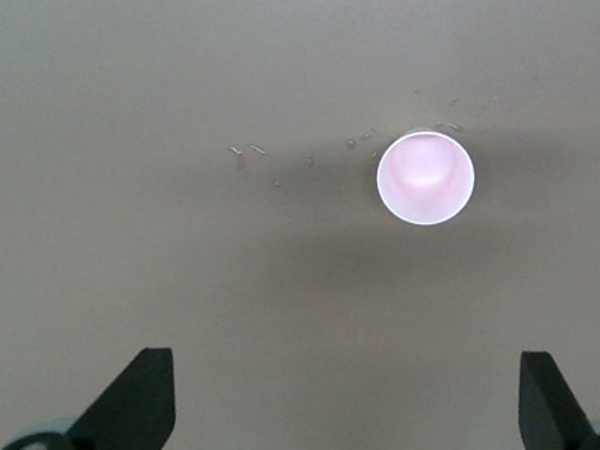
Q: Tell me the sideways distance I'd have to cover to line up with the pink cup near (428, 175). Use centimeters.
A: It's 4.7 centimeters right.
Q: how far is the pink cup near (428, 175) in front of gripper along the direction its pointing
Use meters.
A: Close to 0.363 meters.
